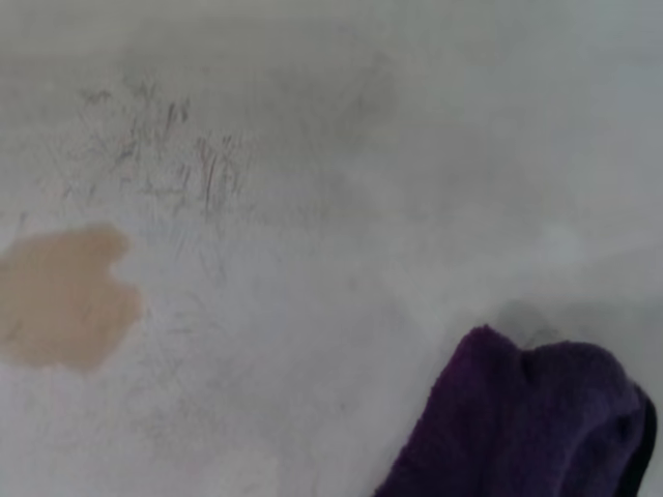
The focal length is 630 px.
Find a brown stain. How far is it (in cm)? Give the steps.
Position in the image: (63, 296)
Edges: (71, 229), (71, 369)
Apparent span = 369 - 229 = 140 px
Real span: about 5.1 cm
Distance = focal length * real span / apparent span = 630 * 5.1 / 140 = 22.9 cm
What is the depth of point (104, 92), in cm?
25.2
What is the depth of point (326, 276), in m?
0.234
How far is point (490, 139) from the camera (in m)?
0.256
